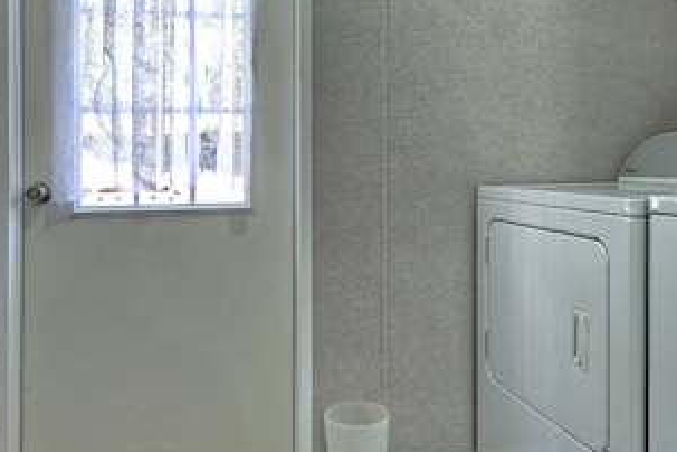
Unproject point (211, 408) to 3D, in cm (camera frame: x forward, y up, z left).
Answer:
(204, -57, 40)

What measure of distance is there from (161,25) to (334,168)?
69 cm

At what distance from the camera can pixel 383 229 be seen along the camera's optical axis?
200cm

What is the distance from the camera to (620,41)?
2064 mm

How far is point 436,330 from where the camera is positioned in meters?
2.06

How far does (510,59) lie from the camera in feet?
6.61

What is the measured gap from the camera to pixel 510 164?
205cm

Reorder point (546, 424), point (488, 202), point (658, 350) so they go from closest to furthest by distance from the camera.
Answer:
1. point (658, 350)
2. point (546, 424)
3. point (488, 202)

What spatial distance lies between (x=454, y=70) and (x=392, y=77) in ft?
0.71

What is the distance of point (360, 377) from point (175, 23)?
49.5 inches

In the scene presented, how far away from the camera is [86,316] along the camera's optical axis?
1.95m

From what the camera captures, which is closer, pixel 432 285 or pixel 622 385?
pixel 622 385

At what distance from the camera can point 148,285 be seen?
1.97 metres

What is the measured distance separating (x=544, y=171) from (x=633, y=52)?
0.53m

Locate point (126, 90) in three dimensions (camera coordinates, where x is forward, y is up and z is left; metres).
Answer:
(1.85, 0.42, 0.64)

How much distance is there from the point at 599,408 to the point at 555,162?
93cm

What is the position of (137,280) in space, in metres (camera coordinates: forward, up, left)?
(1.96, -0.16, 0.62)

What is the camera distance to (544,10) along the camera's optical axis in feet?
6.61

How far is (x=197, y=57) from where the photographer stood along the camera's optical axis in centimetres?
188

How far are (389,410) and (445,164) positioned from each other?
32.3 inches

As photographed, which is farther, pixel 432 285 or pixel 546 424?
pixel 432 285

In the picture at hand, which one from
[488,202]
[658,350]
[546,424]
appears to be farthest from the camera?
[488,202]
